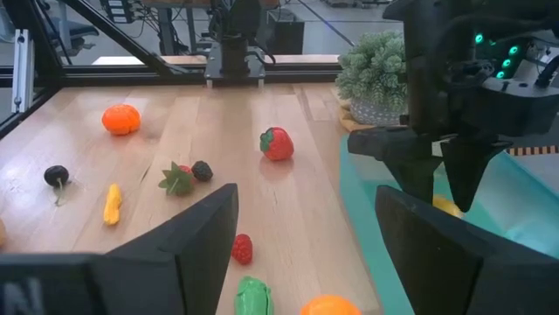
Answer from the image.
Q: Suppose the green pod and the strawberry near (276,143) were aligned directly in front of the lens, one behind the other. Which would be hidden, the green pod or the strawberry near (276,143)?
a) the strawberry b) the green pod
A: a) the strawberry
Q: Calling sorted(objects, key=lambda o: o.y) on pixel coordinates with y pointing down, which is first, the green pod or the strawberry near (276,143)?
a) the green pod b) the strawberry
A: b) the strawberry
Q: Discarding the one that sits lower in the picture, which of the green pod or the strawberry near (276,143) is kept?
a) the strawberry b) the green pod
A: a) the strawberry
